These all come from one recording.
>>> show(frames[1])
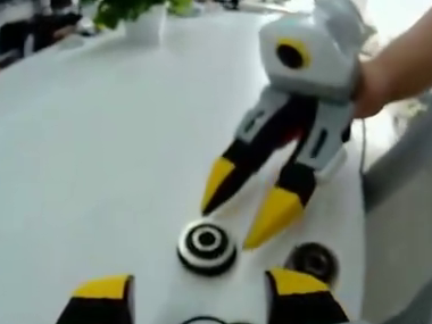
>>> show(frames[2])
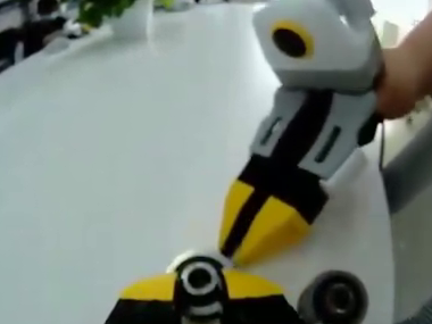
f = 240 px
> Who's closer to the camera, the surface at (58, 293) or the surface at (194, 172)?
the surface at (58, 293)
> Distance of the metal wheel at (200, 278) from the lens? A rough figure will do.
5 inches
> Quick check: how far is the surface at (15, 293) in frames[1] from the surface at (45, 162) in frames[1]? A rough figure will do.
7 inches
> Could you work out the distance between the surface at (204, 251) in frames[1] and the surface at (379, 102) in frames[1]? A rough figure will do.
8 inches
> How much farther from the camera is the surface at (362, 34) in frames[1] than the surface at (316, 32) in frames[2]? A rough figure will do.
1 inch
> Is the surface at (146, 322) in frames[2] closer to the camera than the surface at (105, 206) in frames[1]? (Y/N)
Y
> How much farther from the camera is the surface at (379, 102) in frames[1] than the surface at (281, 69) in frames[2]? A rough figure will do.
2 inches
